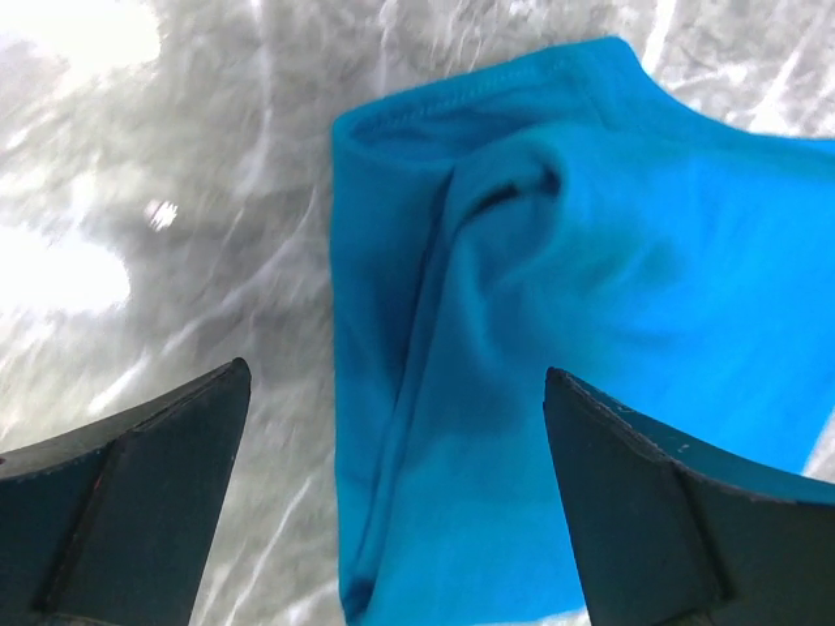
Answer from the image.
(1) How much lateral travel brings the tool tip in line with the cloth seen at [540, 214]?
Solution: right by 42 mm
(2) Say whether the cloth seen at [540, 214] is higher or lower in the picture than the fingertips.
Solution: higher
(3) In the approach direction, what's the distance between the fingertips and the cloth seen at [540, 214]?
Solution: 38 mm
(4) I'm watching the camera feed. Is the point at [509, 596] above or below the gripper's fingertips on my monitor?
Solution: below
